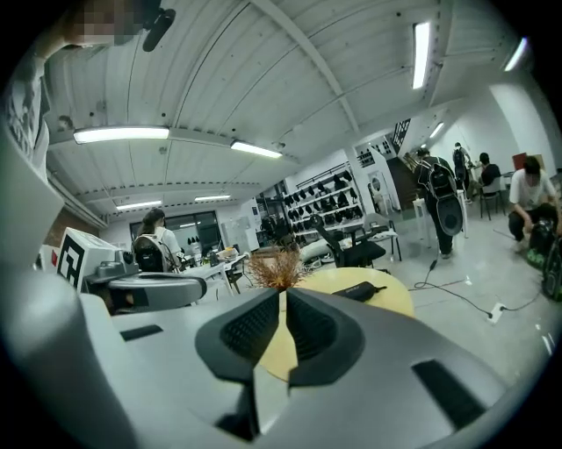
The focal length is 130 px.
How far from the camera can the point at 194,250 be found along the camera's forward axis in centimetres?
417.9

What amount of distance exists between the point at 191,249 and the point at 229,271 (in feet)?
10.07

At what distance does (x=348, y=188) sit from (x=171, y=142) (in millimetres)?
3487

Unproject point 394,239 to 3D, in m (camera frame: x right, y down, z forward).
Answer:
(2.344, 0.387, 2.212)

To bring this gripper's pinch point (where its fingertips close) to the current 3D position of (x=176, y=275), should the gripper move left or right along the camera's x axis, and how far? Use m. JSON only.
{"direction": "left", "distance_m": 0.132}

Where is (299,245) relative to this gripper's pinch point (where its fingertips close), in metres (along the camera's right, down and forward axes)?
(0.567, 0.668, 3.651)

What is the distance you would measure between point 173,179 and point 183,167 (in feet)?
1.77

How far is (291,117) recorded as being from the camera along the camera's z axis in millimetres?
2023

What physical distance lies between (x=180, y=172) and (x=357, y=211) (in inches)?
159.11

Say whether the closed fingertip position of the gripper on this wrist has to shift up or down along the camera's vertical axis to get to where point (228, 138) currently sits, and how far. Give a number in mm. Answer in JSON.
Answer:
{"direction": "up", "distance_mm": 1545}

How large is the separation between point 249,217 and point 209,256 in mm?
3967

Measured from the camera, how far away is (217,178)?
11.295 ft

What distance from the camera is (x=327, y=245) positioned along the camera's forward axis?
63.28 inches

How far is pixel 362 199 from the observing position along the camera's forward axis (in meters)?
2.84

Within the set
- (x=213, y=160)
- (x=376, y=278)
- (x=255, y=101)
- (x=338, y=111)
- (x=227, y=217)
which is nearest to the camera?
(x=376, y=278)

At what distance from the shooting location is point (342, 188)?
2788 millimetres

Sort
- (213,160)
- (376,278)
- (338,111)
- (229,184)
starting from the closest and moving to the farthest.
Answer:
1. (376,278)
2. (338,111)
3. (213,160)
4. (229,184)

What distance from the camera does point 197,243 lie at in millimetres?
4288

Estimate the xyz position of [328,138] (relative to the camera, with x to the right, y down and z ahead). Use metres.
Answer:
(1.267, -2.154, 3.035)

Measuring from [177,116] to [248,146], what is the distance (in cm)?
117.4

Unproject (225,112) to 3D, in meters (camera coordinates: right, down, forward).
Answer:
(-0.810, -1.593, 1.538)

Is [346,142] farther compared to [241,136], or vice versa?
[346,142]

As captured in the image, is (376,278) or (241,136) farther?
(241,136)

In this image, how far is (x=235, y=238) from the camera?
493.8 cm

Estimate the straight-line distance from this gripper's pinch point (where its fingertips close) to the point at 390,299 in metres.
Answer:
0.46

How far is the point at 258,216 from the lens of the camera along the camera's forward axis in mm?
5579

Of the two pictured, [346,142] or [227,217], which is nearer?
[346,142]
